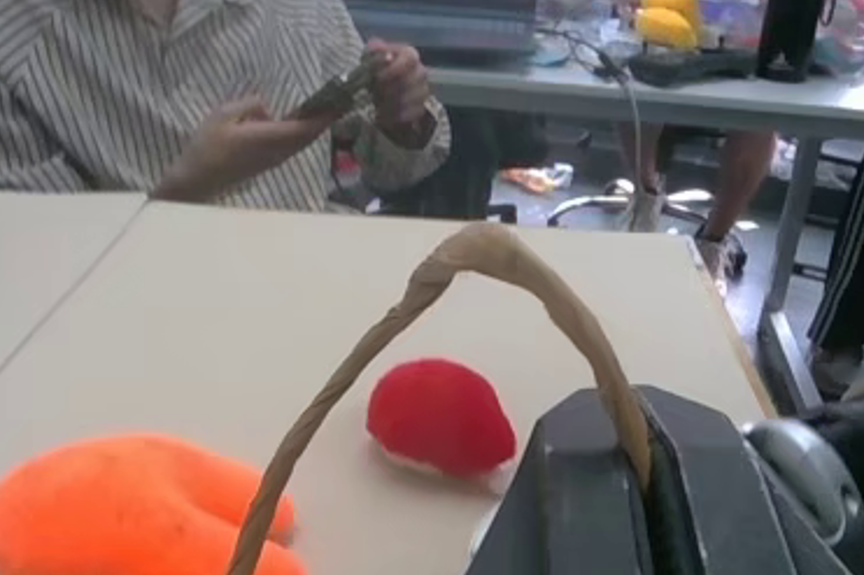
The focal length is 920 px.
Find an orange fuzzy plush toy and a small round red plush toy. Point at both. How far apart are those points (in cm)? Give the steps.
Orange fuzzy plush toy: at (110, 531), depth ≈ 32.7 cm
Small round red plush toy: at (436, 415), depth ≈ 42.9 cm
Gap across the image ≈ 11.4 cm
Depth gap = 42.9 − 32.7 = 10.2 cm
Straight-line distance = √(gap across the image² + depth gap²) = √(11.4² + 10.2²) = 15.3 cm
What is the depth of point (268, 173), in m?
0.951
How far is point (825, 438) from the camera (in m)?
0.304
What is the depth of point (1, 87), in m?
0.880
